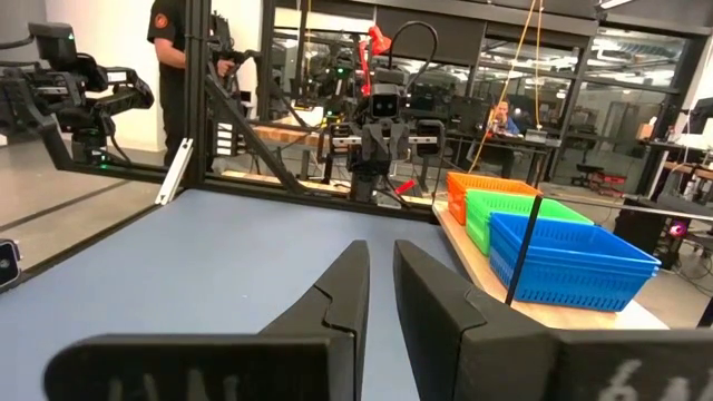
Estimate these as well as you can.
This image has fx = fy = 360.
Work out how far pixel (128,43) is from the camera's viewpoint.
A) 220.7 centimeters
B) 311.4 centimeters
B)
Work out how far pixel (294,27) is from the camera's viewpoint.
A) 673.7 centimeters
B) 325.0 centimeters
B)
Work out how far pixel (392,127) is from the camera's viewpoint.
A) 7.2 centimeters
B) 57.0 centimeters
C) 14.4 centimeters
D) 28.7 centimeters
B)
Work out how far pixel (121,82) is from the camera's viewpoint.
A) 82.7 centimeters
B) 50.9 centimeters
A)
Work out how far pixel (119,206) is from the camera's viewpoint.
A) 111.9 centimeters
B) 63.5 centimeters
B)
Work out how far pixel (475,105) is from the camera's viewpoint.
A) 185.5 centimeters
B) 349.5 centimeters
B)
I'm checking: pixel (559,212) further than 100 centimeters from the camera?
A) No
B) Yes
A)
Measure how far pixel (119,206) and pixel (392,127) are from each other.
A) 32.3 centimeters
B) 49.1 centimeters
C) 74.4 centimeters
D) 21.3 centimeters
B)
